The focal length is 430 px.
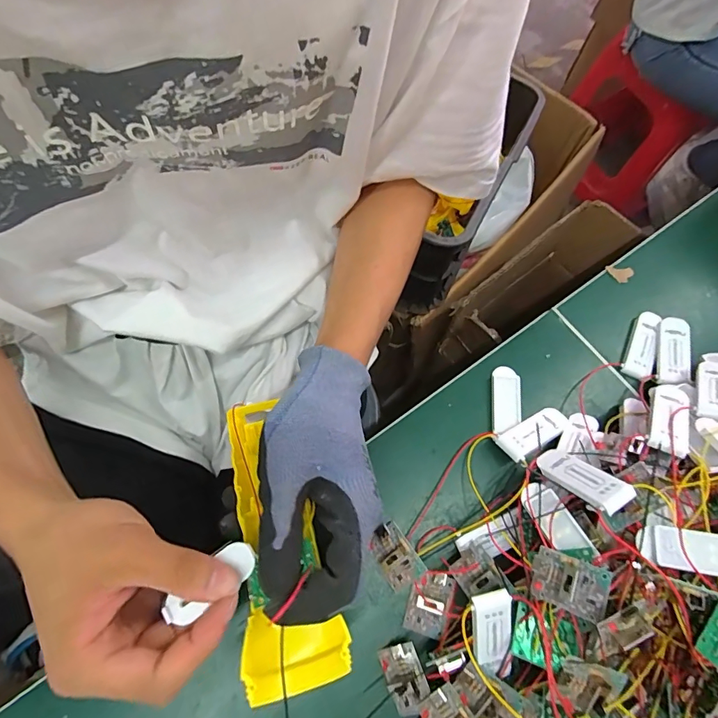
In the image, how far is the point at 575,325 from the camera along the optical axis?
34.8 centimetres

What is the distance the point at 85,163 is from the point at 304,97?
12.7cm

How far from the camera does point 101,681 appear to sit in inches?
7.51

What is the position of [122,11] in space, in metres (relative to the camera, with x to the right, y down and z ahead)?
(-0.091, -0.135, 0.166)

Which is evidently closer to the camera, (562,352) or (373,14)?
(373,14)

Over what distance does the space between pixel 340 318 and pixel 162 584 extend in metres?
0.184

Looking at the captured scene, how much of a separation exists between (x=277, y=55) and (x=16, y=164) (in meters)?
0.147

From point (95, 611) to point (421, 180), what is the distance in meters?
0.347

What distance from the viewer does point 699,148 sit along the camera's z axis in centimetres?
92.9

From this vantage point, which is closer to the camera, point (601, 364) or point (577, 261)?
point (601, 364)

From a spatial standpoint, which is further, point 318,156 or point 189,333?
point 189,333

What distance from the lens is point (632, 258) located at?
0.373 m

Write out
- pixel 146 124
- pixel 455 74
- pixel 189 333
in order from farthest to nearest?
pixel 189 333 > pixel 455 74 > pixel 146 124

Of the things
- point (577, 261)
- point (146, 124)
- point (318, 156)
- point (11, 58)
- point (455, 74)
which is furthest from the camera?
point (577, 261)

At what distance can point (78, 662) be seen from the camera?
0.192 meters

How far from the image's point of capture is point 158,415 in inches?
15.97

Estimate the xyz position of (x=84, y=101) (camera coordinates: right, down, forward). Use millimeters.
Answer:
(-131, -123, 205)

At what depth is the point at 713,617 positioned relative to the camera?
20.8 centimetres

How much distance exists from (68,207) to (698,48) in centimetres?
101.6

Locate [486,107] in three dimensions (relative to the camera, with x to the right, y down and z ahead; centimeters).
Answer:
(8.2, -16.2, 27.7)

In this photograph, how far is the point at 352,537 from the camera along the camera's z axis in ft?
0.715

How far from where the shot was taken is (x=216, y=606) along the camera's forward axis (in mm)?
208

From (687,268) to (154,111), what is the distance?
17.04 inches
